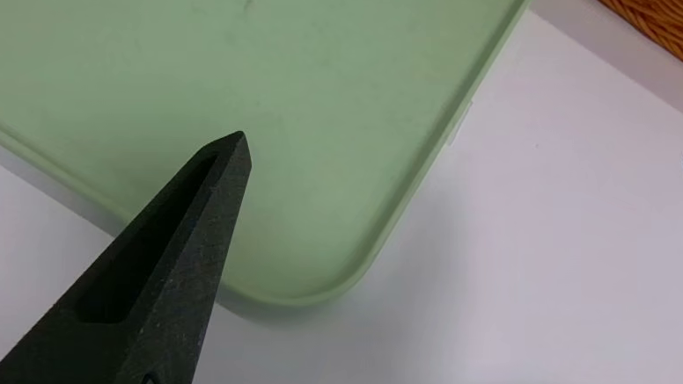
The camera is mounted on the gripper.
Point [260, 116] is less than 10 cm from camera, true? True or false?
false
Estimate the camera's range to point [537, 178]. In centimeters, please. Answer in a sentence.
That's 26.2 cm.
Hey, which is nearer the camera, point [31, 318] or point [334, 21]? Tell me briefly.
Closer: point [31, 318]
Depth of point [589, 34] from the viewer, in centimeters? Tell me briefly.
31.4 cm from the camera.
